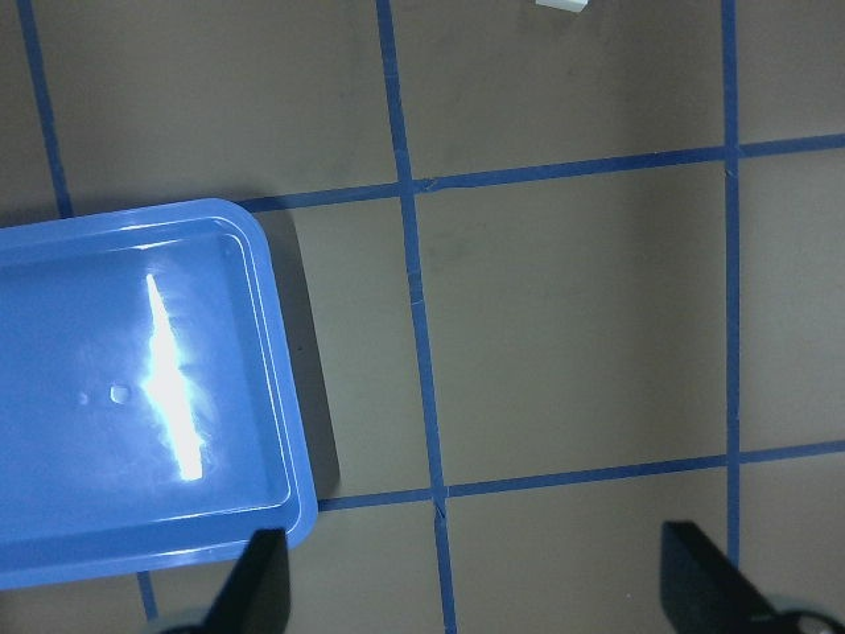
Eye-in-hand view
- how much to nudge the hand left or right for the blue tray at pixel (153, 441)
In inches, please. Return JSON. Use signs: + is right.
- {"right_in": -8.8}
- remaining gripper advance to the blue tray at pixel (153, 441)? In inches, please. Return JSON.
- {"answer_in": 12.1}
